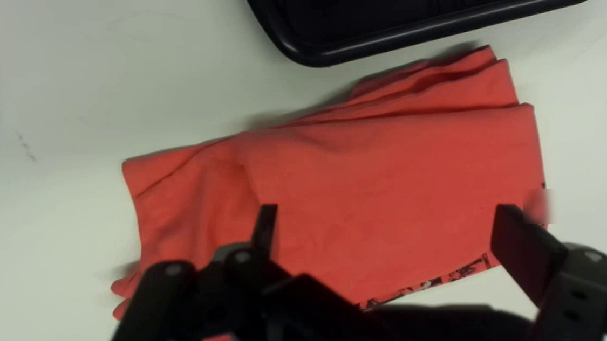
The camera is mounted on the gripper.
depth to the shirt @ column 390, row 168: 28.2 cm
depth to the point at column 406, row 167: 28.3 cm
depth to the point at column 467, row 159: 28.5 cm
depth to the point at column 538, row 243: 12.7 cm
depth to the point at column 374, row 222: 29.7 cm
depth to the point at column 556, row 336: 7.6 cm
